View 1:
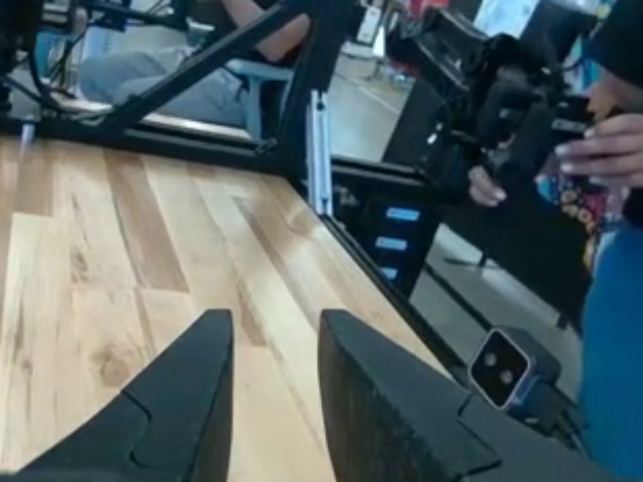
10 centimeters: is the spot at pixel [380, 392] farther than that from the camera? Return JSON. {"estimate": false}
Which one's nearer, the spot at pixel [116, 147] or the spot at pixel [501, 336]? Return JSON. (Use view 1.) {"estimate": "spot at pixel [501, 336]"}
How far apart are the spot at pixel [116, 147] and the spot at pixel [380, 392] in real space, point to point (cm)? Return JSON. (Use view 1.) {"estimate_cm": 70.8}
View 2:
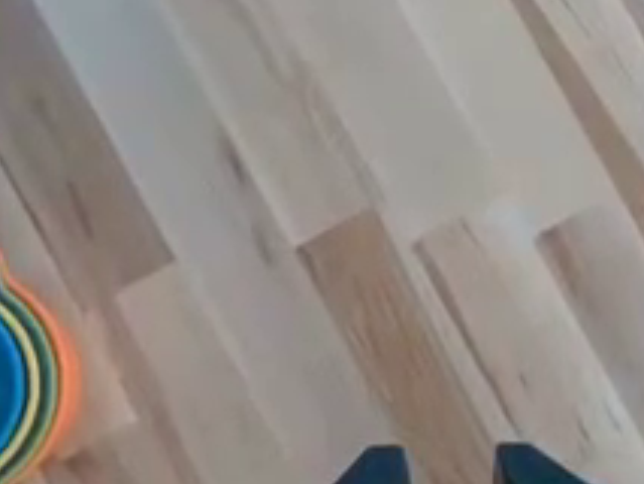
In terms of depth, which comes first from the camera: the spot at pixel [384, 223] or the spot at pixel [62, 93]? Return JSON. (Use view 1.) {"estimate": "spot at pixel [62, 93]"}
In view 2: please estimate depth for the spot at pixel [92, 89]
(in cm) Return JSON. {"estimate_cm": 41.5}
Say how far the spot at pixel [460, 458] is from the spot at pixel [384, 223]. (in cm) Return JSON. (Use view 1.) {"estimate_cm": 84.7}
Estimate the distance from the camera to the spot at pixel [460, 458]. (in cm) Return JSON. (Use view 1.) {"estimate_cm": 6.4}
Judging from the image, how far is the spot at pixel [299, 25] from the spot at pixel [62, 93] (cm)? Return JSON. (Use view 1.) {"estimate_cm": 31.9}
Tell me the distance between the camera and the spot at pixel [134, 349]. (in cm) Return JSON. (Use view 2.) {"estimate_cm": 40.1}
